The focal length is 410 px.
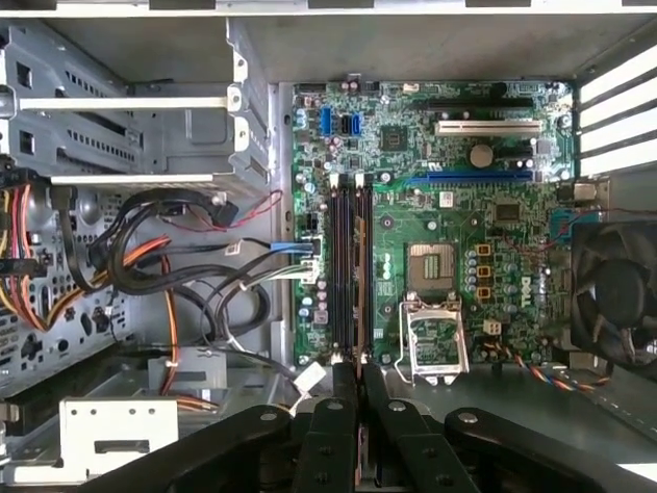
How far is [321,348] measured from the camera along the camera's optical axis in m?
0.355

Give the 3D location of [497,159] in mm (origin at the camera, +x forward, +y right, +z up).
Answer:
(352, 144, 74)

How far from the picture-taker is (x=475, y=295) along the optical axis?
1.169 ft

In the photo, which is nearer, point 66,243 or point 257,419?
point 257,419

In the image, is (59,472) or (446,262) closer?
(59,472)

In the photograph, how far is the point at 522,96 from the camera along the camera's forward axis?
1.148 ft

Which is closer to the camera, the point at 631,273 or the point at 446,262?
the point at 631,273

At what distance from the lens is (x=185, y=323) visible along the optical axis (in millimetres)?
360

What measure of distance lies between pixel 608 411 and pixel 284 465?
10.95 inches

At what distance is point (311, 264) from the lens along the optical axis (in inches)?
13.08

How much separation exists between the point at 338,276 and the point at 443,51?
0.621ft

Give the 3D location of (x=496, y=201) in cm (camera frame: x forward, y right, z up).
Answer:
(35.4, 14.4, 3.9)

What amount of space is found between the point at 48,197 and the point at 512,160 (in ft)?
1.129

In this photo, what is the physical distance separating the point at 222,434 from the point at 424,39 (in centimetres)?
27.7

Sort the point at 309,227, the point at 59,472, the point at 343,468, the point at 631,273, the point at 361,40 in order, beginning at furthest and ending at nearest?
1. the point at 309,227
2. the point at 361,40
3. the point at 631,273
4. the point at 59,472
5. the point at 343,468

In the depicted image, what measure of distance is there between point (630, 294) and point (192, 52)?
1.076 ft

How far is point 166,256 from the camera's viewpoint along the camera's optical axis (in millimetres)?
352

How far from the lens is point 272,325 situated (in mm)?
358

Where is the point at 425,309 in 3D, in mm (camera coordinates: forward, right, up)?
(349, 82, -54)

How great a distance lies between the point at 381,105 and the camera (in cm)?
34.8

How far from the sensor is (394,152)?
349 millimetres

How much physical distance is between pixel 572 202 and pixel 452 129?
121 millimetres

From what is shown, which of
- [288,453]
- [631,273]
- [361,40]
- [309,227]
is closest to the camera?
[288,453]
